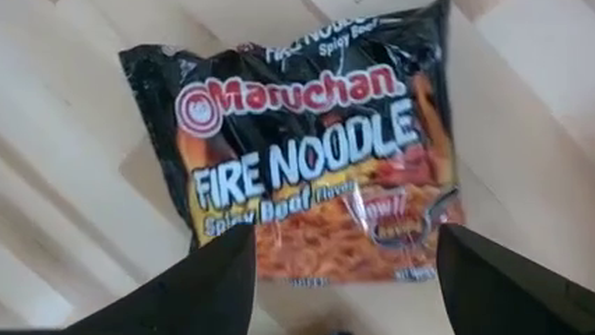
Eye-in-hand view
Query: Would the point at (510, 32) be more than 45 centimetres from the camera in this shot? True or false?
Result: false
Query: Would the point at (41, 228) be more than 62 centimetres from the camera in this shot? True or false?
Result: false
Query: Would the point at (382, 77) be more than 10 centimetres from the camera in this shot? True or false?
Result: true
